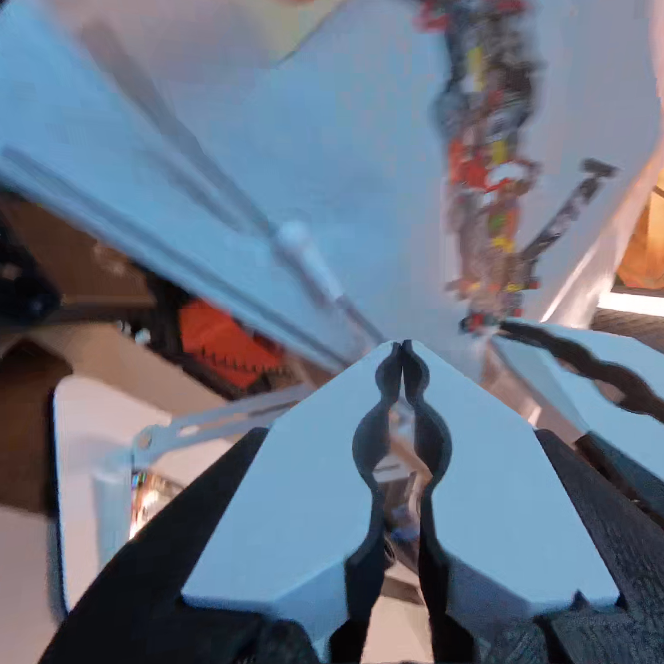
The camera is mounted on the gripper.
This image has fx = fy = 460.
Of the two, the surface at [200, 292] and the surface at [457, 249], which is closest to the camera?
the surface at [200, 292]

Please determine how far apart the surface at [200, 292] and the surface at [467, 259] are.
10.4 centimetres

How much more remote from the camera is the surface at [495, 380] than the surface at [557, 465]?
15.8 centimetres

Find the depth of the surface at [140, 20].
10.7 centimetres

